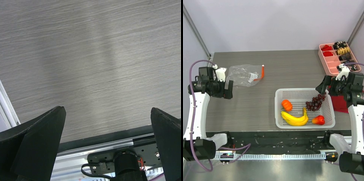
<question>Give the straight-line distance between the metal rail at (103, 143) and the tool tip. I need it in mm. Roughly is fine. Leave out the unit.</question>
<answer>276</answer>
